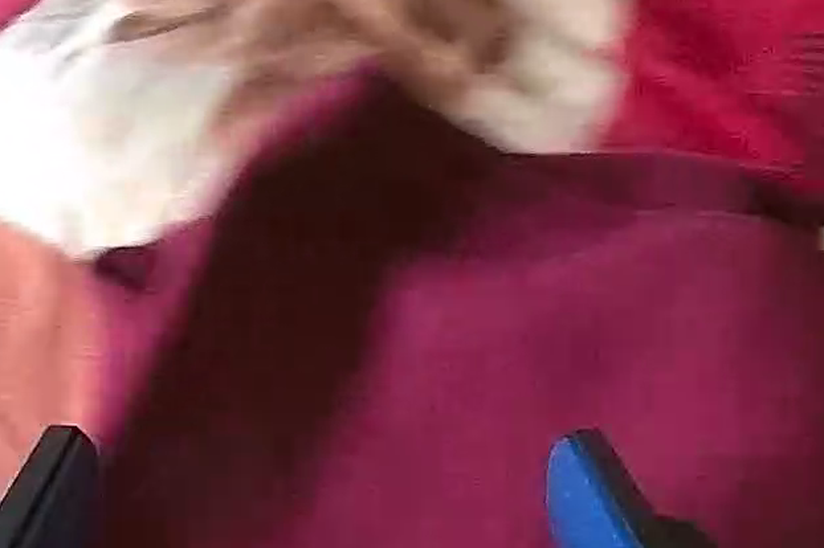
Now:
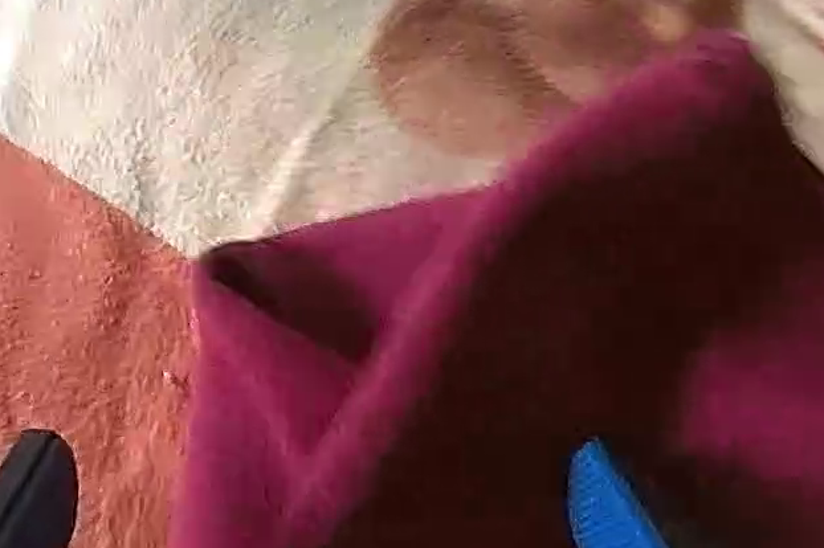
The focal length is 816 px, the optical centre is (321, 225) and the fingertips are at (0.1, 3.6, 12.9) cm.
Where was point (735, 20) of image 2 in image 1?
[514, 50]
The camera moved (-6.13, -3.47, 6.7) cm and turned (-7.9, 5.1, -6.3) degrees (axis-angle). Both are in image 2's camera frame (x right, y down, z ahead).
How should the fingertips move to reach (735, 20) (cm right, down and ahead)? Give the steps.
In image 1: (514, 50)
Lens distortion: too large to triangulate
Depth ≈ 19.6 cm
Right of the camera ≈ 11.3 cm
Down from the camera ≈ -5.6 cm
Offset = (right, down, depth) - fingertips = (11.3, -5.6, 19.6) - (0.1, 3.6, 12.9) = (11.2, -9.2, 6.7) cm
If I closed now, would that point be between the fingertips? no
